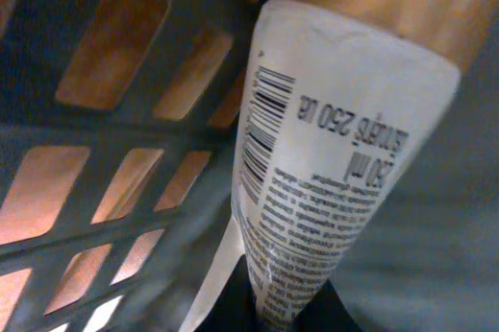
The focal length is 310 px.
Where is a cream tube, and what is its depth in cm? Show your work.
Pixel: (350, 88)
Edge pixels: (255, 299), (368, 25)
Size in pixels = sqrt((368 - 255)**2 + (299 - 25)**2) = 296 px
Physical size ~ 6.3 cm
Depth = focal length * physical size / size in pixels = 310 * 6.3 / 296 = 6.6 cm
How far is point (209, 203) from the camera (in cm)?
11.5
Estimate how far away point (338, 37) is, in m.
0.063
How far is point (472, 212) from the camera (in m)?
0.103
